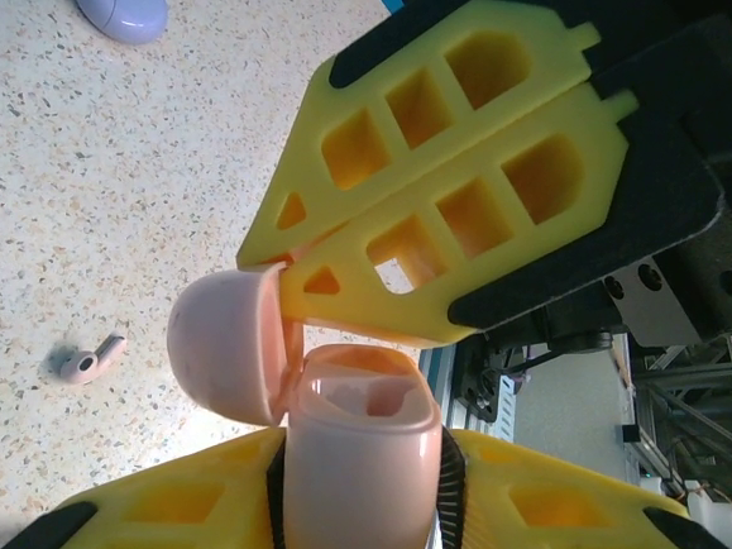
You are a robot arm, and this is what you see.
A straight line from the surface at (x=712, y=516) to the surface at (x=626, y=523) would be 1101 millimeters long.
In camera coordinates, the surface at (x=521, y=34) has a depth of 71 millimeters.
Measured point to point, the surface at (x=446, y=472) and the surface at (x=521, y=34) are 70 millimeters apart.
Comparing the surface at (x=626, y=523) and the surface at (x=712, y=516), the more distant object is the surface at (x=712, y=516).
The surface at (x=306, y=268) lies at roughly 80 millimeters from the camera.
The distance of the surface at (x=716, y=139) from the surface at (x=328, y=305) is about 59 millimeters.
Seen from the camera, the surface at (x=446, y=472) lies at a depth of 83 millimeters.
